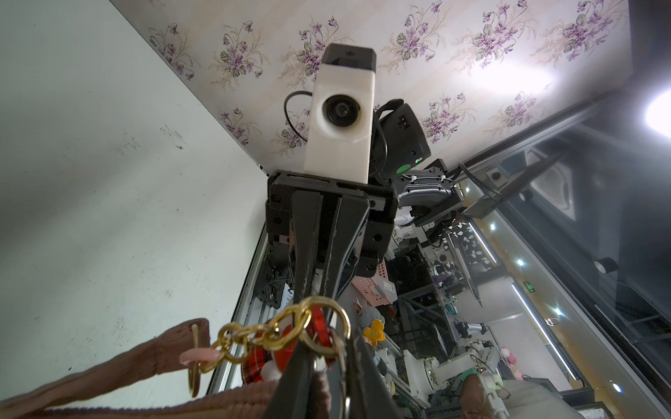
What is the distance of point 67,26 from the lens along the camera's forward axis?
0.373m

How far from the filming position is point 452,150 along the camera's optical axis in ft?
2.460

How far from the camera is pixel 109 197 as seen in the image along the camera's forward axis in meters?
0.322

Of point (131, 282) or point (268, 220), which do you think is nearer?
point (268, 220)

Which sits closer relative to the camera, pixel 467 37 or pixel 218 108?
pixel 467 37

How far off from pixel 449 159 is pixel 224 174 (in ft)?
2.205

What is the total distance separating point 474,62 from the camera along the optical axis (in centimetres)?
61.7

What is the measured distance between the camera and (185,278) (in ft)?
1.198

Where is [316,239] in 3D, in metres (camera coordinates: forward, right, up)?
(0.139, -0.009, -0.018)

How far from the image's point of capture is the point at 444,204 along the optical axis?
17.91 inches

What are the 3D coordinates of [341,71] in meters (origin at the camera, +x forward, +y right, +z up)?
(0.124, 0.006, 0.066)

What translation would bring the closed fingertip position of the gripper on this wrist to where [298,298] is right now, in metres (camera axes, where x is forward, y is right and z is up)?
(0.023, -0.016, 0.007)

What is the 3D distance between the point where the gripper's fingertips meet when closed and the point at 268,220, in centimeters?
11.0

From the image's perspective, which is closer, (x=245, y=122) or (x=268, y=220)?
(x=268, y=220)

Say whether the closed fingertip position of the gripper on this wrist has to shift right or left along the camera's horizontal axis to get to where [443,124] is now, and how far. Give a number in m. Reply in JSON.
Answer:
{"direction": "right", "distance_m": 0.337}

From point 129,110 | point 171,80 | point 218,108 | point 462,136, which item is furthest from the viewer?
point 462,136

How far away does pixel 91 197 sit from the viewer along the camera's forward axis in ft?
1.001

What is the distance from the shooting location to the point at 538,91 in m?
0.655

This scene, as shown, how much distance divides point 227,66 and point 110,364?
0.681 metres

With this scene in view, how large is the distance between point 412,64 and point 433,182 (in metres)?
0.386

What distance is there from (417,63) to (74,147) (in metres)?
0.705

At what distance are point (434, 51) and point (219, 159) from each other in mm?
596

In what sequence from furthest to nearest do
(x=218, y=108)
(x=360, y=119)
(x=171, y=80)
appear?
(x=218, y=108) → (x=171, y=80) → (x=360, y=119)

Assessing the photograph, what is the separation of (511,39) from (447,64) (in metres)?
0.155

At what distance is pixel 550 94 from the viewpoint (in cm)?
66.0

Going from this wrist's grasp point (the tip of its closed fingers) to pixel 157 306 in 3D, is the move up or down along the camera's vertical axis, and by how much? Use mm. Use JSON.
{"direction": "down", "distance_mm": 76}

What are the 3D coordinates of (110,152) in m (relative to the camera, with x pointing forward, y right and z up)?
(0.348, -0.327, 0.075)
